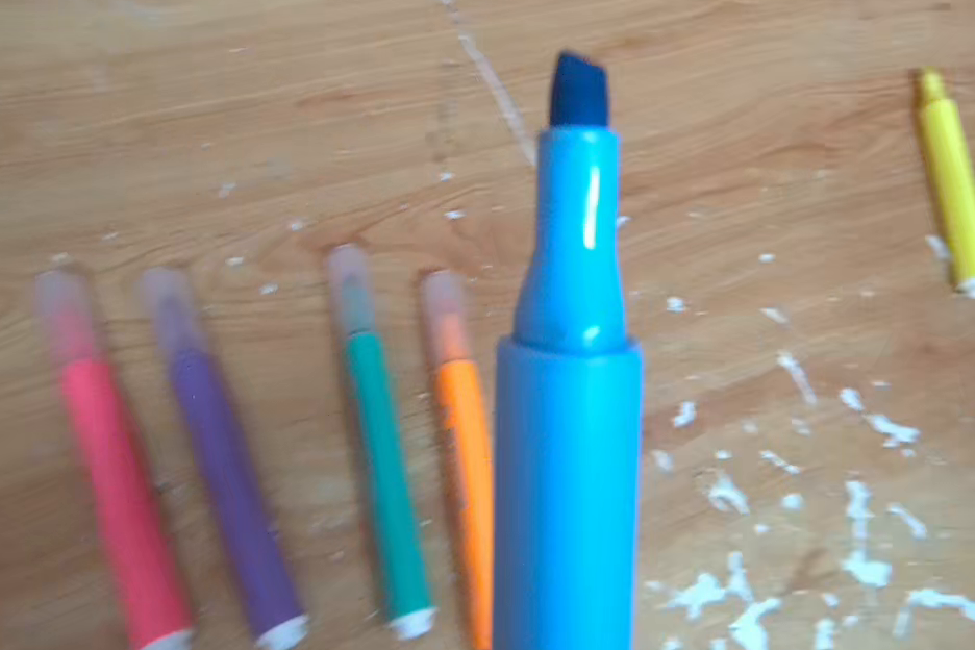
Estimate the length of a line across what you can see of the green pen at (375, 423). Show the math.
Physical size ≈ 13.7 cm
Endpoints: (341, 246), (416, 637)
Apparent size = √((416 - 341)² + (637 - 246)²) = 398 px
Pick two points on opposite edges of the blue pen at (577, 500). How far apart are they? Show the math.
Physical size ≈ 1.4 cm
Endpoints: (496, 498), (637, 502)
Apparent size = √((637 - 496)² + (502 - 498)²) = 141 px
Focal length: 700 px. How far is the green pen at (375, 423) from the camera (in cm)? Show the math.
Distance from the camera = focal length × physical size / apparent size = 700 × 13.7 / 398 = 24.1 cm
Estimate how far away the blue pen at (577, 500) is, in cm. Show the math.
Distance from the camera = focal length × physical size / apparent size = 700 × 1.4 / 141 = 7.0 cm
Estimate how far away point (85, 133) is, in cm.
29.1
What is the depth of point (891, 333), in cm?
30.6
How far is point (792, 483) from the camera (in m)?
0.272
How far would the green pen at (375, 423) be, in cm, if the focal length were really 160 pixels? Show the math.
Distance from the camera = focal length × physical size / apparent size = 160 × 13.7 / 398 = 5.5 cm
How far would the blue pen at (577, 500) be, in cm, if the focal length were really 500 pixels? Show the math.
Distance from the camera = focal length × physical size / apparent size = 500 × 1.4 / 141 = 5.0 cm
